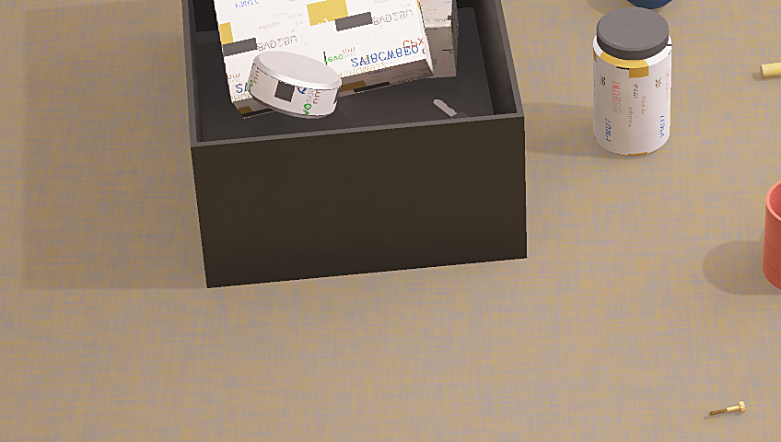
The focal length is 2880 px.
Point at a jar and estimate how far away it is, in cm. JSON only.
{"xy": [632, 81], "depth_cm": 272.8}
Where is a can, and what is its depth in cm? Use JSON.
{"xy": [294, 84], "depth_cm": 263.9}
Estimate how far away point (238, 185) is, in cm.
260.1
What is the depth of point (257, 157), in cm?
258.1
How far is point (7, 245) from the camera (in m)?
2.737
